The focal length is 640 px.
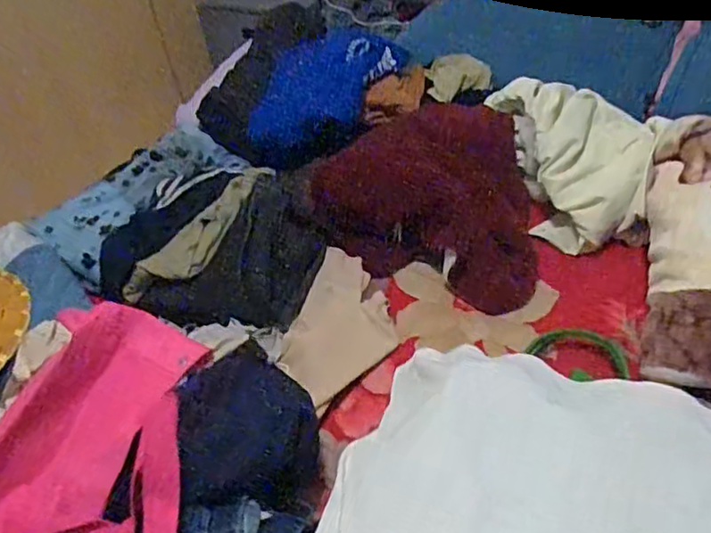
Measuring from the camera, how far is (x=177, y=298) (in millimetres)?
1013

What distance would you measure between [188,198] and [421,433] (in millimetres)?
626

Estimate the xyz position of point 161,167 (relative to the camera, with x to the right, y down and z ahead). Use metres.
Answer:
(-0.394, -0.201, 1.287)

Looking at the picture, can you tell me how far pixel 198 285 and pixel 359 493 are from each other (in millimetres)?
479

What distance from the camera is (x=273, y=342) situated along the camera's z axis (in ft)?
3.298

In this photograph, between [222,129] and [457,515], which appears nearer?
[457,515]

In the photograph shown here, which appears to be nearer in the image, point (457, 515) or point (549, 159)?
point (457, 515)

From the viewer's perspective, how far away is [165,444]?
26.88 inches

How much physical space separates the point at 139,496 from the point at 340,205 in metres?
0.660

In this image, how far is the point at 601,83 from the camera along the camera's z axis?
4.952 feet

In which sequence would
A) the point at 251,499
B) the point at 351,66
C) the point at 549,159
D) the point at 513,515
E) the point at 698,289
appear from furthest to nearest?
the point at 351,66
the point at 549,159
the point at 698,289
the point at 251,499
the point at 513,515

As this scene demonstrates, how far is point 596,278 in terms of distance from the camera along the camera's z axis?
1093 millimetres

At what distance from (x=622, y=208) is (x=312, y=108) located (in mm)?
610

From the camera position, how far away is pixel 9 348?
2.827 feet

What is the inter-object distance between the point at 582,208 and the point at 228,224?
2.020 ft

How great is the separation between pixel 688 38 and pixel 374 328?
3.401 feet

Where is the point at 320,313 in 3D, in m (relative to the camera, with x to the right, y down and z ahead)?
(-0.058, 0.079, 1.067)

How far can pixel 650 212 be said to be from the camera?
99.3 centimetres

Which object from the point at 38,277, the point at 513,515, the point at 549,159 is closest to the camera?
the point at 513,515

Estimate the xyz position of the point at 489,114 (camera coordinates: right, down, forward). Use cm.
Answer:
(28.9, -32.9, 137.3)

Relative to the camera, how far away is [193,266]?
1.038 metres

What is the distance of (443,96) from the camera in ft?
4.617

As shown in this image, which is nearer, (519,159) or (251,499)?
(251,499)
